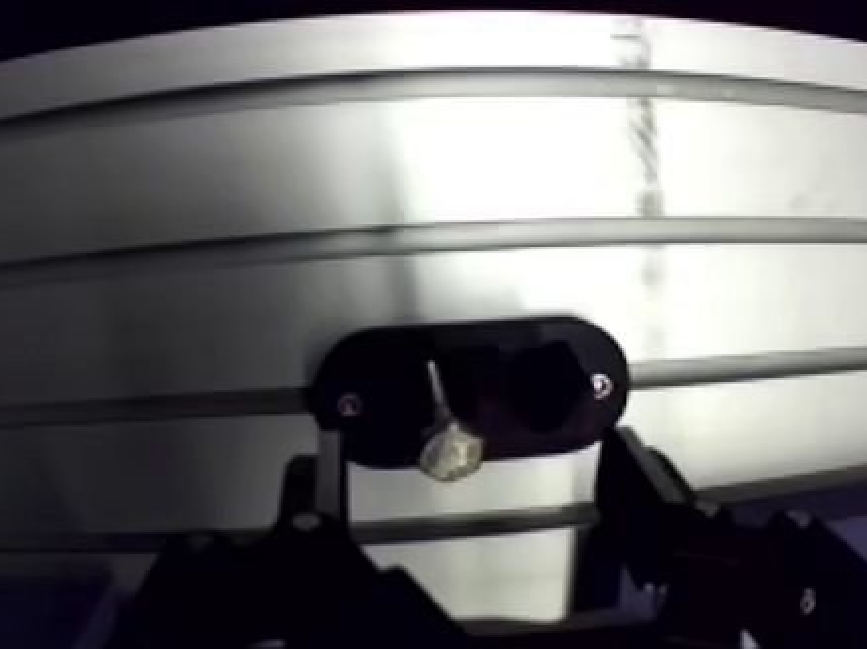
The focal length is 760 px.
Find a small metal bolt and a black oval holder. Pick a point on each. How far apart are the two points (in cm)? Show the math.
Small metal bolt: at (600, 380), depth ≈ 23.7 cm
Black oval holder: at (517, 363), depth ≈ 23.8 cm
Gap across the image ≈ 2.9 cm
Depth gap = 23.8 - 23.7 = 0.1 cm
Total distance = √(gap across the image² + depth gap²) = √(2.9² + 0.1²) = 2.9 cm
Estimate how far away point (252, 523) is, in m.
0.261
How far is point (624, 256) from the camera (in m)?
0.239
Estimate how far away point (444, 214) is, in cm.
23.6
